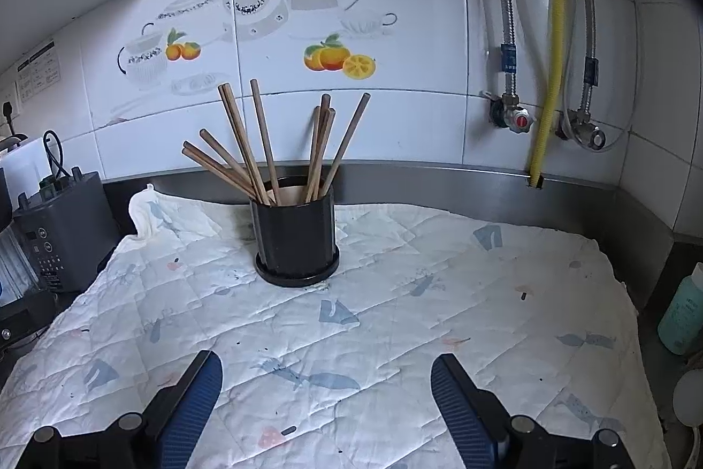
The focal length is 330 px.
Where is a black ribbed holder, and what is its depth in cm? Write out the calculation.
Position in the image: (297, 251)
Edges: (257, 244), (334, 235)
Span in pixels = sqrt((334 - 257)^2 + (244 - 235)^2) = 78 px
True span: about 9.6 cm
Distance from the camera = focal length * true span / span in pixels = 330 * 9.6 / 78 = 40.6 cm
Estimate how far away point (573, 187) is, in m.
0.402
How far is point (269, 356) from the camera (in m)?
0.317
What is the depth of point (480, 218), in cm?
46.0
